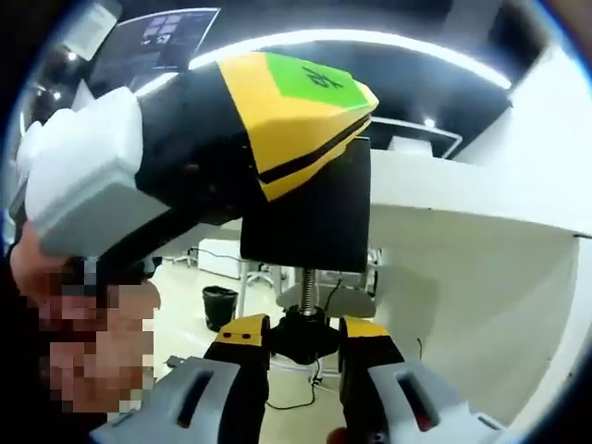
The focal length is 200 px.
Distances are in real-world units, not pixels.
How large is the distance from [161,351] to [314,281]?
129.2cm

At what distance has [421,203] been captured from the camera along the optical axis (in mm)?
67

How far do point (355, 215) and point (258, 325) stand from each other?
0.072m

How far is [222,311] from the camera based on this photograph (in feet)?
3.904

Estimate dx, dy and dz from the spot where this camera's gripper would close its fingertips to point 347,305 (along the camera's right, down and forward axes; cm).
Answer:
(19.5, 35.9, 76.8)

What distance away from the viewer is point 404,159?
2.71 inches

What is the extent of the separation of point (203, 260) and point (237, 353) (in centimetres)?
355.8

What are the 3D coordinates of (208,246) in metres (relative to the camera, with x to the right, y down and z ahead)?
(-1.618, 0.405, 2.964)

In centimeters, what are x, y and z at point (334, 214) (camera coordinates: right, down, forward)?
(1.0, -0.3, 6.8)

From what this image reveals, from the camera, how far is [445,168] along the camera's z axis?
0.214 feet

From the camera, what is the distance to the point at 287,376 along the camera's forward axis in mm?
779

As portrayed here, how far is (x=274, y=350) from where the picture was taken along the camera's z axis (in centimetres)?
8.8

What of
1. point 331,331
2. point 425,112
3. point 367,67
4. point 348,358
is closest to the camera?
point 348,358

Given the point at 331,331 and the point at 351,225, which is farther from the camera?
the point at 331,331

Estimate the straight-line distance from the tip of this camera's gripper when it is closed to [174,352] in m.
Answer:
1.244

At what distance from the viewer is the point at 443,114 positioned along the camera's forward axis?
7.449 feet

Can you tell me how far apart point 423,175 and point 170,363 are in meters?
1.190

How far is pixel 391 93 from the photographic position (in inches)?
89.29

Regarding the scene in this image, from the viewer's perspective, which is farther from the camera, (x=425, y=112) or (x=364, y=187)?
(x=425, y=112)

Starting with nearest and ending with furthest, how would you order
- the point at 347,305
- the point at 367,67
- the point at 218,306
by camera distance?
the point at 347,305 < the point at 218,306 < the point at 367,67

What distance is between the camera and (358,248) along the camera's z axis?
0.066 m

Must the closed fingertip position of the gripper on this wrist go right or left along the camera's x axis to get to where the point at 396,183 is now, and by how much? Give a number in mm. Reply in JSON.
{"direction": "right", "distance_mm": 24}

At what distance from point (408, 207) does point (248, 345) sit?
89 mm

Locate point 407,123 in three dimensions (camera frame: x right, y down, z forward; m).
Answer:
(1.715, -1.666, 2.678)

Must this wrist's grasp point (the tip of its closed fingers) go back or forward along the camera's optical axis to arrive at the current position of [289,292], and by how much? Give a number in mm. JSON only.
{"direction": "forward", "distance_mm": 874}

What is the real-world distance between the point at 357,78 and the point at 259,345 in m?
3.016

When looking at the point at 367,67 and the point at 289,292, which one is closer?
the point at 289,292
